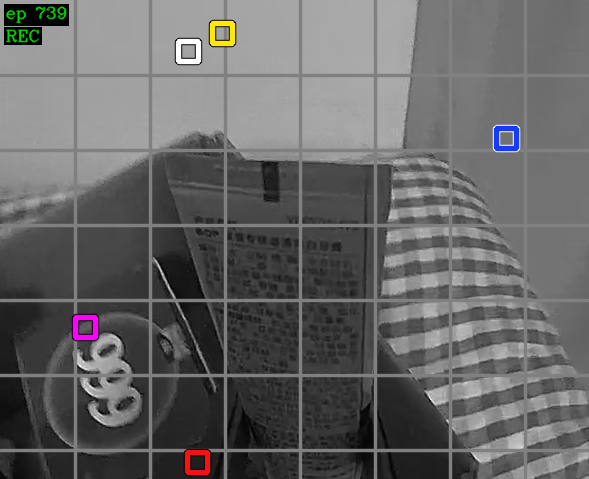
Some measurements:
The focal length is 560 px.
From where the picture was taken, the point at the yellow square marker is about 0.340 m away.
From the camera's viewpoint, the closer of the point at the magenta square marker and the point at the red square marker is the point at the red square marker.
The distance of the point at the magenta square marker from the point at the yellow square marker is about 0.212 m.
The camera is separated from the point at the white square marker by 0.345 m.
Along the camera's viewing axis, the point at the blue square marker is 0.498 m out.
